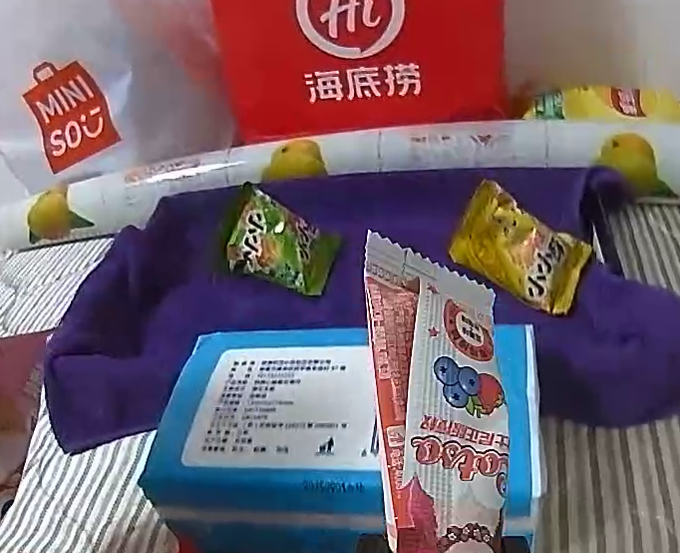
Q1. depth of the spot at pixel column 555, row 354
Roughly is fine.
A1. ~27 cm

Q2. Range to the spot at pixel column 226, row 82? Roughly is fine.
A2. ~51 cm

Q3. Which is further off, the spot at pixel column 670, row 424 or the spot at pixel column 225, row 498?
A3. The spot at pixel column 670, row 424

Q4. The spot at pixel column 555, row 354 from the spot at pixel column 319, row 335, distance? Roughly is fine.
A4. ~11 cm

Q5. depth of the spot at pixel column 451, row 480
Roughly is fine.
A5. ~10 cm

